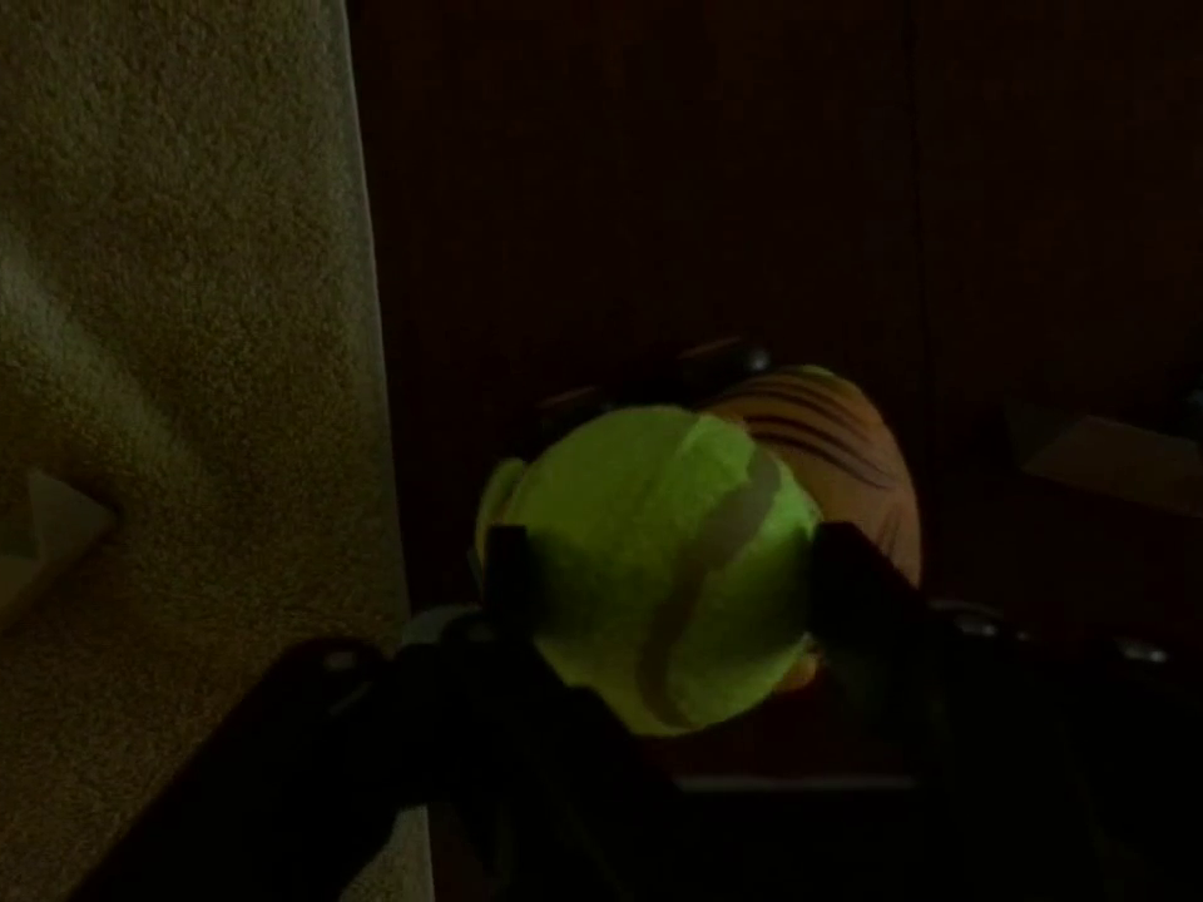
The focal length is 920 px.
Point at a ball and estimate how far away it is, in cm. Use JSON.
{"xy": [653, 565], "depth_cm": 15.6}
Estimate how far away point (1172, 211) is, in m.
0.284
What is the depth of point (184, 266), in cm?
25.8
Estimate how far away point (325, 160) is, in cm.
26.1
